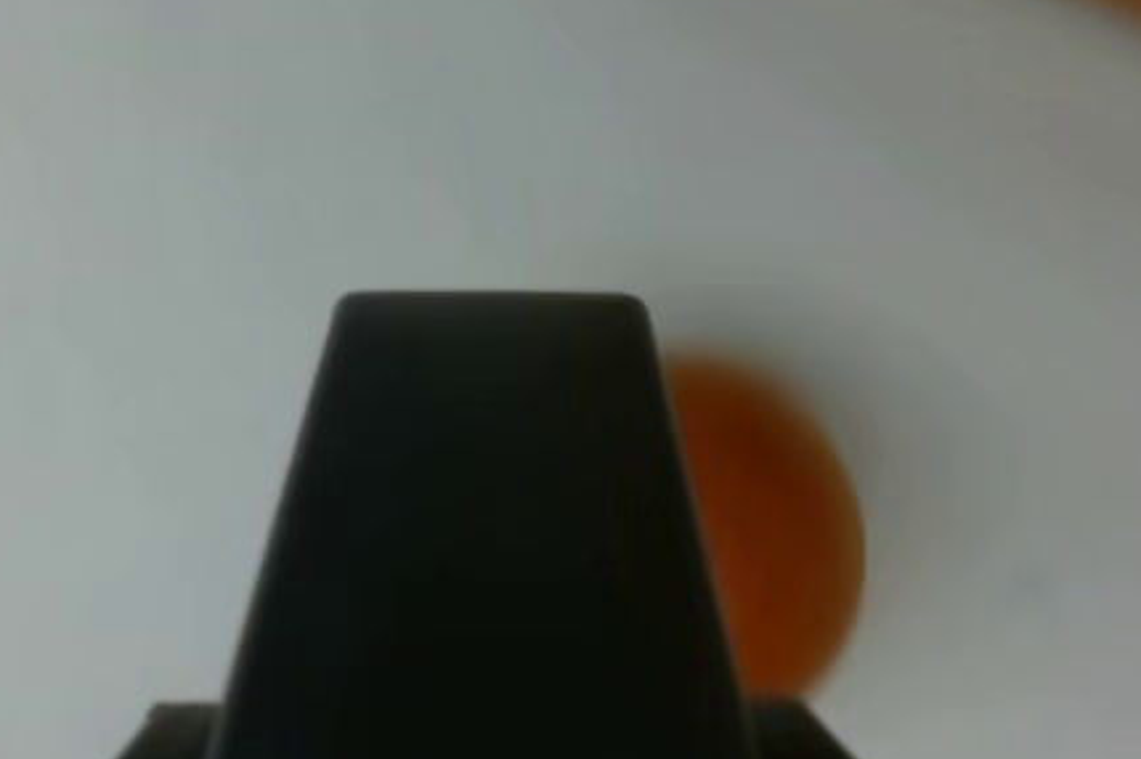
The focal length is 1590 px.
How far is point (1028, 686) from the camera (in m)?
0.326
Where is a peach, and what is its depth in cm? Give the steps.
Location: (784, 542)
Endpoints: (741, 365), (819, 677)
Size in the image = √((819 - 741)² + (677 - 365)²) = 322 px
Physical size ≈ 5.9 cm
Depth = focal length · physical size / size in the image = 1590 · 5.9 / 322 = 29.1 cm
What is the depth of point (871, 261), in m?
0.321
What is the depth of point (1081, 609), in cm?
32.4
